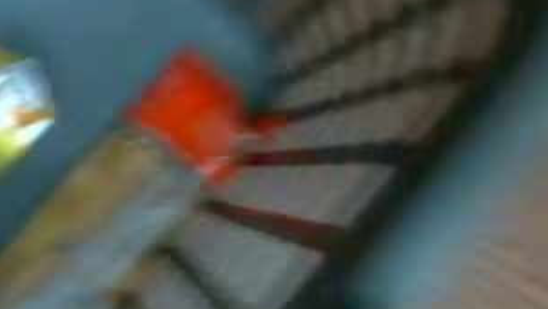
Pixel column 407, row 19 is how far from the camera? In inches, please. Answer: 9.7 in
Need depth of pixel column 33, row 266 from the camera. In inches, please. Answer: 12.5 in
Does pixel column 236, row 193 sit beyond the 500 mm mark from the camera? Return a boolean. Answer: False
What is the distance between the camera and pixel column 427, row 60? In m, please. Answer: 0.222 m
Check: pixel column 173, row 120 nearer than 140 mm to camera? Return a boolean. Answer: False
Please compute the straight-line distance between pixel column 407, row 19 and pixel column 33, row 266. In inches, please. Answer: 9.0 in
